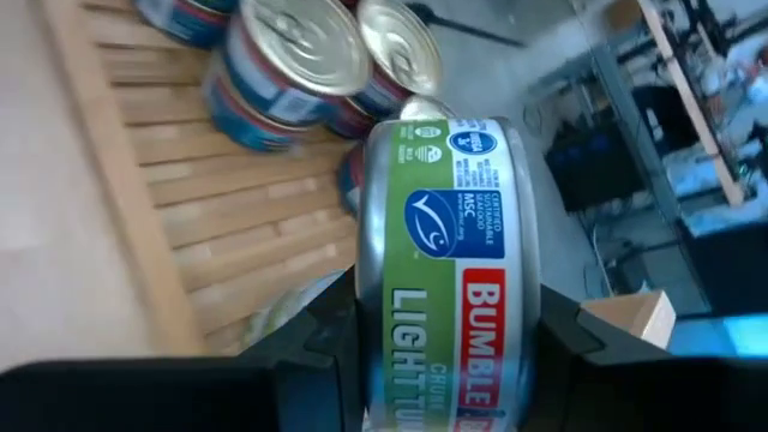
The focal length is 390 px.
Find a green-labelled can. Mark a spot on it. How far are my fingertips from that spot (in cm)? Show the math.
Where the fingertips would meet: at (421, 283), depth: about 10.9 cm
Green-labelled can: at (447, 268), depth: about 7.3 cm
Forward = object depth - fingertip depth = 7.3 - 10.9 = -3.6 cm
Right of the fingertips: about 0.1 cm
Down from the fingertips: about -0.9 cm
Distance = sqrt(forward^2 + right^2 + down^2) = sqrt((-3.6)^2 + 0.1^2 + (-0.9)^2) = 3.7 cm
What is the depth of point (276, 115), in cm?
24.9
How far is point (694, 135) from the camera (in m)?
2.149
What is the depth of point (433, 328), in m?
0.073
